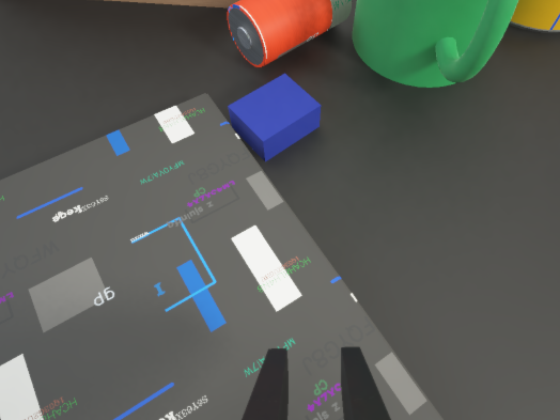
To be level with the book, the gripper must still advance 43 millimeters.
To land the fingertips on the battery, translate the gripper 11 millimeters left, 104 millimeters up and 136 millimeters forward.
To aim the arm at the block at [275, 117], jog it 17 millimeters left and 55 millimeters up.
The mug sits 160 millimeters from the gripper's fingertips.
Lining the jaws up with the spot at [78, 77] requires a translation of 123 millimeters left and 73 millimeters up.
To line the gripper up with the spot at [125, 196], it should move 77 millimeters left and 25 millimeters up.
